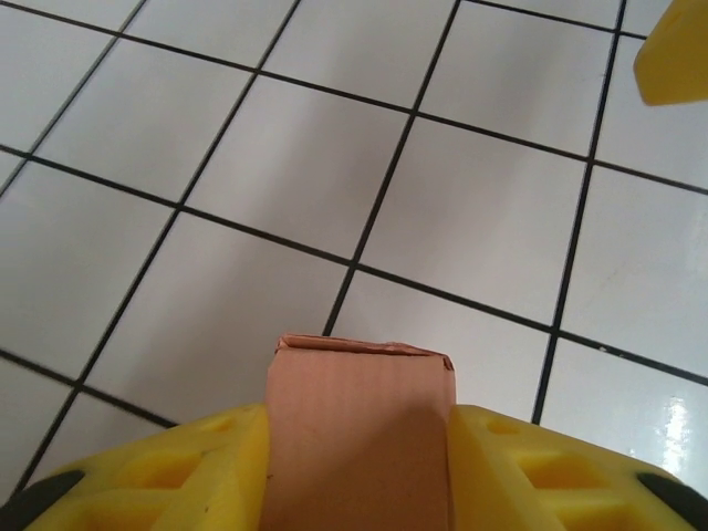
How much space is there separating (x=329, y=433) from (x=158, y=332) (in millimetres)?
146

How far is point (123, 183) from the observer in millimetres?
241

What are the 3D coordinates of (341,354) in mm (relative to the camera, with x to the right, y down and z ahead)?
(-2, 20, 100)

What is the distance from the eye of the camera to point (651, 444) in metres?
0.184

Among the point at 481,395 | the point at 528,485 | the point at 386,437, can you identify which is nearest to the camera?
the point at 528,485

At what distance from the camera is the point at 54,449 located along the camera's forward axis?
19.2 centimetres

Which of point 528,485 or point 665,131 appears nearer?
point 528,485

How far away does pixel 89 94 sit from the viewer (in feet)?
0.870

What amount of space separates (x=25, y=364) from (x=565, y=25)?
0.357 m

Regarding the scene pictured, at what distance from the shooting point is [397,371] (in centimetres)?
9.7

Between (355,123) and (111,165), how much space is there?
0.462 ft

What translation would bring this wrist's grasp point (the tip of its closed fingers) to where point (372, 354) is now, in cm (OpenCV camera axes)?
(0.3, -1.5, 0.6)

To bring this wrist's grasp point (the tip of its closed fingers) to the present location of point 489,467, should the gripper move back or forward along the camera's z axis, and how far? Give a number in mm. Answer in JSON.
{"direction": "back", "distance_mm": 25}

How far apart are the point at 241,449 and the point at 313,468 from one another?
0.92 inches

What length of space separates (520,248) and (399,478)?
0.158 metres

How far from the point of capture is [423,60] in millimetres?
265

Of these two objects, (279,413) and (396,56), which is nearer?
(279,413)

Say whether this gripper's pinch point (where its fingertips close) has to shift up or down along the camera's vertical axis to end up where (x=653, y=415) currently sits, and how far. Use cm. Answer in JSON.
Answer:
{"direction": "down", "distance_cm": 3.0}

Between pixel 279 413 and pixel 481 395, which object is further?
pixel 481 395

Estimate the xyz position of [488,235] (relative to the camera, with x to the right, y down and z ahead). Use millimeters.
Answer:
(69, -17, 222)

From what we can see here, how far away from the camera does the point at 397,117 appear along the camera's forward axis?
25.1cm

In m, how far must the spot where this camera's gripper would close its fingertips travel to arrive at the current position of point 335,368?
0.013

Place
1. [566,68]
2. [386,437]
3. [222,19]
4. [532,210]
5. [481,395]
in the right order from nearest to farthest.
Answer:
[386,437]
[481,395]
[532,210]
[566,68]
[222,19]

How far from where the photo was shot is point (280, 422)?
0.095 m

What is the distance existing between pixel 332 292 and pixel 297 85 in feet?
0.435

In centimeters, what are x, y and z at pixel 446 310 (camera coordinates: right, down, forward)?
(4.5, 2.0, 20.9)

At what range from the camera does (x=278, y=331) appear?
8.20 inches
